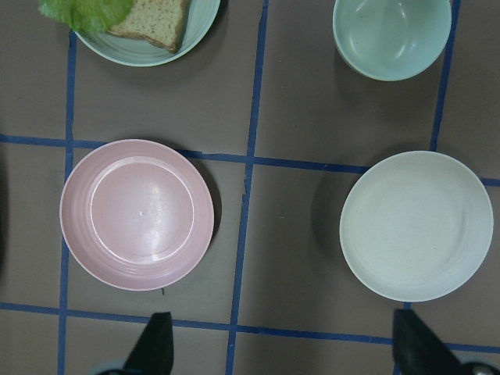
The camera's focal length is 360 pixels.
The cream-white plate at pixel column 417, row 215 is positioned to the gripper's right.
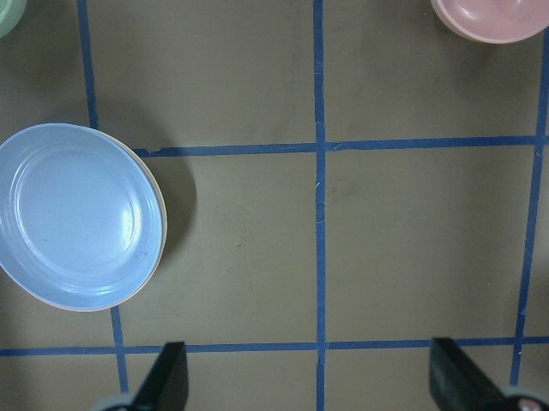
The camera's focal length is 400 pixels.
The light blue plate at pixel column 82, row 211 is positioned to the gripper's left.
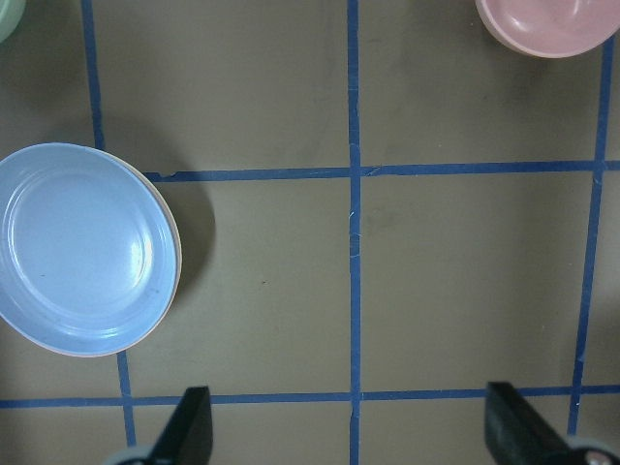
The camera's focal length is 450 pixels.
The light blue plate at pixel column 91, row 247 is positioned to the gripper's left.
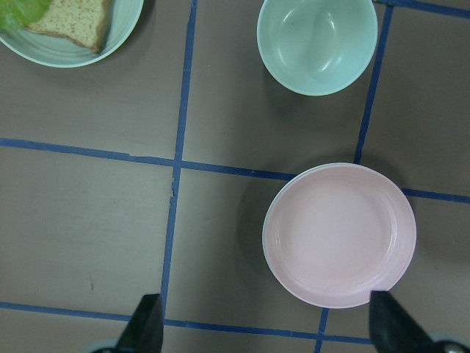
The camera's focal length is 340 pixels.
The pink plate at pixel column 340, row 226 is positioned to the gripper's right.
